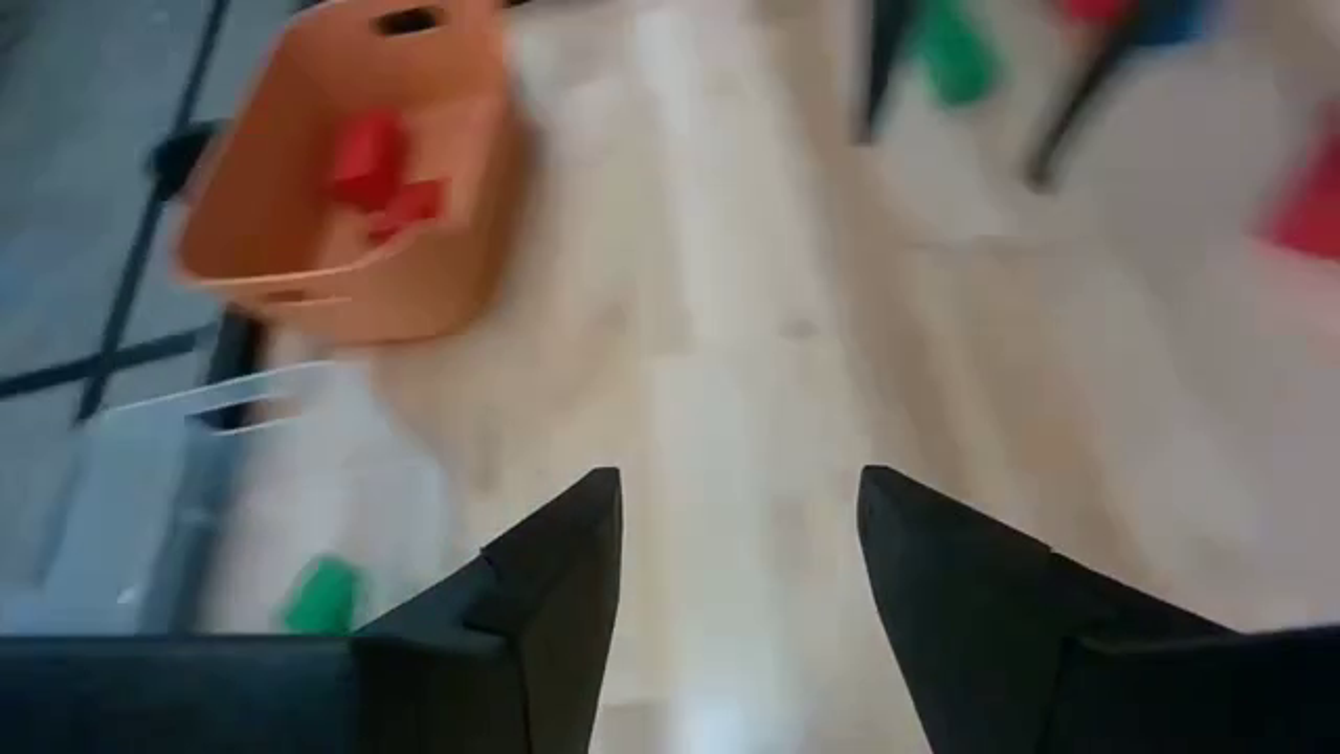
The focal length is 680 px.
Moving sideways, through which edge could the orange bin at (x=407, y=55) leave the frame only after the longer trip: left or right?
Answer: right
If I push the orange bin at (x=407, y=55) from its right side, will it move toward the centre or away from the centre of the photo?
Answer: away from the centre
